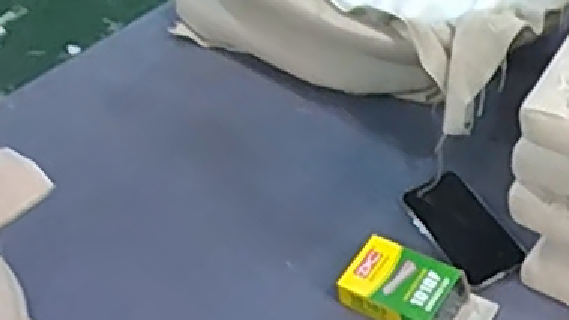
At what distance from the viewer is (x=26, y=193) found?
0.687 m

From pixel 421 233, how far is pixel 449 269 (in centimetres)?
8.3

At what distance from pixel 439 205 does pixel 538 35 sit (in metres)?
0.272

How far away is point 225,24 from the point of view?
4.077 ft

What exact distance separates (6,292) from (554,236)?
0.548 meters

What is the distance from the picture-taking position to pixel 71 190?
116.5 cm

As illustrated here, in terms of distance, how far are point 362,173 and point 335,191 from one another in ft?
0.130

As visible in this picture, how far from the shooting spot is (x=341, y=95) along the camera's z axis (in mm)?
1163

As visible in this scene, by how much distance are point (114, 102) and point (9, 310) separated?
1.402 feet

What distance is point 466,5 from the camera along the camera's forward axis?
3.195ft

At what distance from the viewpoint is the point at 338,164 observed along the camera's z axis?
1.077m

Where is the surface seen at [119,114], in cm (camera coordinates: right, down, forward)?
(-23.1, -6.6, 125.3)

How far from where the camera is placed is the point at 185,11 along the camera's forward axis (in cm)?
127.4

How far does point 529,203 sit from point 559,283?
101 millimetres

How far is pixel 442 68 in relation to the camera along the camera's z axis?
0.965 meters

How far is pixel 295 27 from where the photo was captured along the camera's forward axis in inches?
39.96

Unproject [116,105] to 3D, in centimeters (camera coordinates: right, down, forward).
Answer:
(-23.8, -7.9, 126.5)

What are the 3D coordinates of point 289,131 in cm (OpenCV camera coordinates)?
(0.8, -3.9, 116.3)
